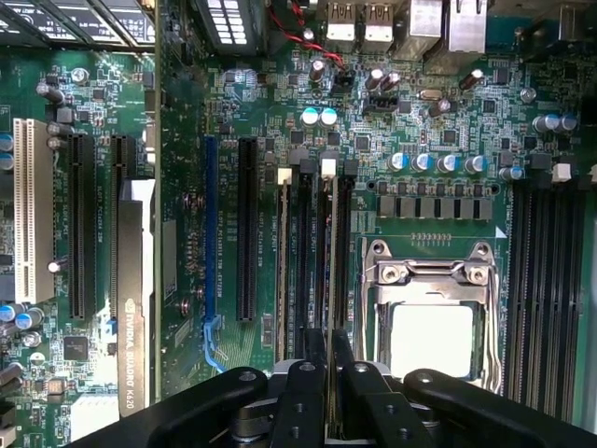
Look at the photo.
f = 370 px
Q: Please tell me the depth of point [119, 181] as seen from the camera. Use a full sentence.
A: Along the camera's viewing axis, point [119, 181] is 17.6 cm out.
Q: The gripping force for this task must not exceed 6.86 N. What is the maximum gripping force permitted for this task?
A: 6.86 N
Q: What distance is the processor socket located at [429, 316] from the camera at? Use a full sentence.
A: The camera depth at the processor socket located at [429, 316] is 18.8 cm.
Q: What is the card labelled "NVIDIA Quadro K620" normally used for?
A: Producing graphics output
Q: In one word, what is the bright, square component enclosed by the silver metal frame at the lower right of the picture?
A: Processor
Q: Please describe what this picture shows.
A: A black gripper reaches over a green computer motherboard fitted with memory slots, expansion slots, a graphics card and a processor held in a silver metal frame.
